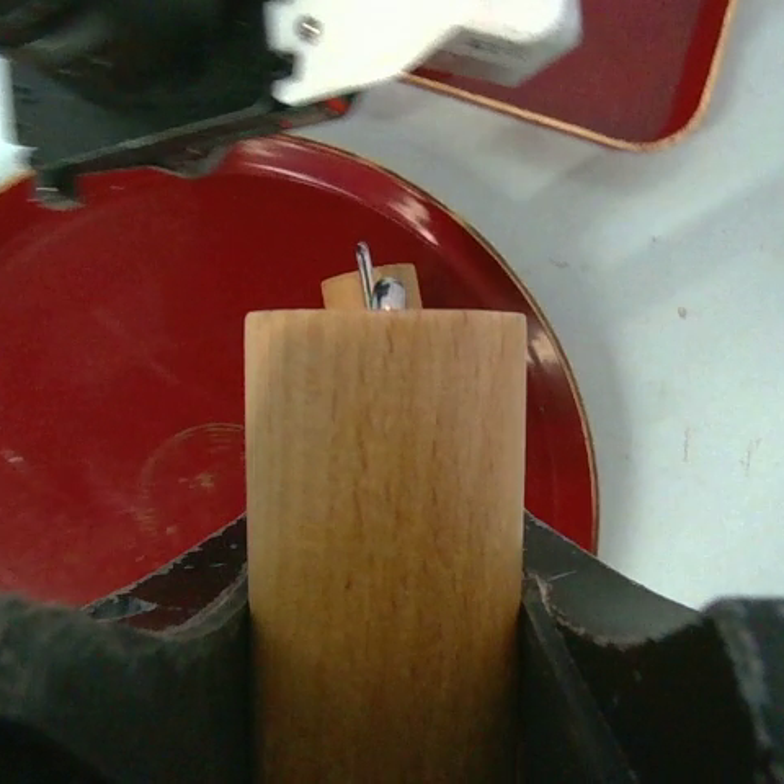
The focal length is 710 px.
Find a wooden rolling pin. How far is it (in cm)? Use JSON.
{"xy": [386, 409], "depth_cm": 8.0}
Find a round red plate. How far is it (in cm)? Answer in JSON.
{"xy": [30, 461], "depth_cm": 29.0}
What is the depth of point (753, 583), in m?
0.305
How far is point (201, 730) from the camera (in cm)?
6.0
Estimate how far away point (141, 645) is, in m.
0.045
